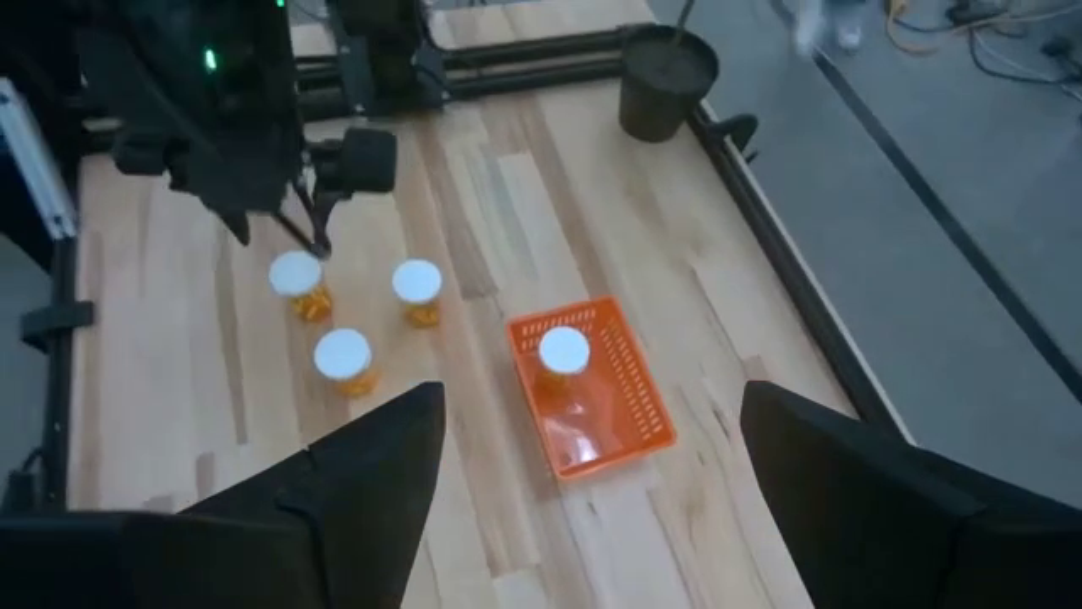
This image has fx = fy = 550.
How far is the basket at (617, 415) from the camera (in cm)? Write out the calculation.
Actual size ≈ 15.2 cm
Edge pixels: (564, 307), (616, 463)
Apparent size = √((616 - 564)² + (463 - 307)²) = 164 px
Distance from the camera = focal length · actual size / apparent size = 550 · 15.2 / 164 = 51.0 cm
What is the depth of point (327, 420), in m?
0.50
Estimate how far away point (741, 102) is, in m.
2.09
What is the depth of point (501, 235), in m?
0.62
